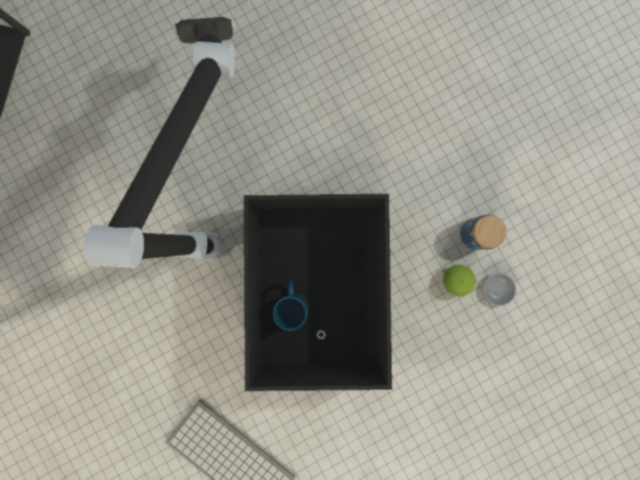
camera range to the jar at (483, 232) (meters) = 1.15
measured depth of the bowl at (499, 289) (meters) = 1.25
the mug at (290, 310) z-depth (meters) = 1.25
the keyboard at (222, 448) depth from viewpoint (meters) = 1.23
